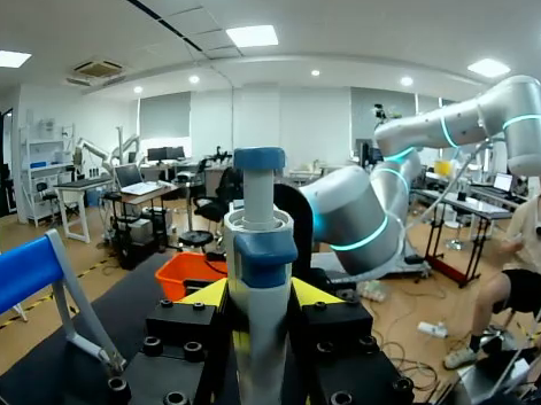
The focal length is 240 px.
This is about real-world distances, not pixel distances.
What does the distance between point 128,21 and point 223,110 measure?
350.0cm

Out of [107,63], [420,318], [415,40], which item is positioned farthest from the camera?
[107,63]

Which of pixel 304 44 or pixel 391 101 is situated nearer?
pixel 304 44

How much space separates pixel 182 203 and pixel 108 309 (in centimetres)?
422.8

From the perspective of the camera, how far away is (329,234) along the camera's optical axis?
335mm

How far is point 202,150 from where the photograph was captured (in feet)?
18.021

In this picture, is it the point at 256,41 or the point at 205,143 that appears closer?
the point at 256,41

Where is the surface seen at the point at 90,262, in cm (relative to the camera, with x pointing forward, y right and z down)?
(202.7, -190.6, 67.3)

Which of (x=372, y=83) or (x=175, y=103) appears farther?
(x=175, y=103)

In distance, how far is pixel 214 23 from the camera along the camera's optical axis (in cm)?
221.1

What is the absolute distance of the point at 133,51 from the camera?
2.601 meters

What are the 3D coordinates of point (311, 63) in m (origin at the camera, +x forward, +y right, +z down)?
(3.484, 0.706, -2.258)

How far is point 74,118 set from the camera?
142.96 inches

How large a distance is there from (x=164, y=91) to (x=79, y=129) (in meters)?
2.174

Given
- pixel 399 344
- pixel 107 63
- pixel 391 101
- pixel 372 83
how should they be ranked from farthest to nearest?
pixel 391 101
pixel 372 83
pixel 107 63
pixel 399 344

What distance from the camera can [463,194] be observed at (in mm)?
1850

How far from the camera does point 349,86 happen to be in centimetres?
480.5

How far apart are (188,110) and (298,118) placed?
8.482ft

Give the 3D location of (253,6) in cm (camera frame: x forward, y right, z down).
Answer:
(189.0, -14.7, -200.1)

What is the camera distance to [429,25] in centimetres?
173.9

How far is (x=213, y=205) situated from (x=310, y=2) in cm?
228.8

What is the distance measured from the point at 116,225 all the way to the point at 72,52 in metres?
2.560

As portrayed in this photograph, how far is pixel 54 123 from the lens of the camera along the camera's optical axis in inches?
118.63
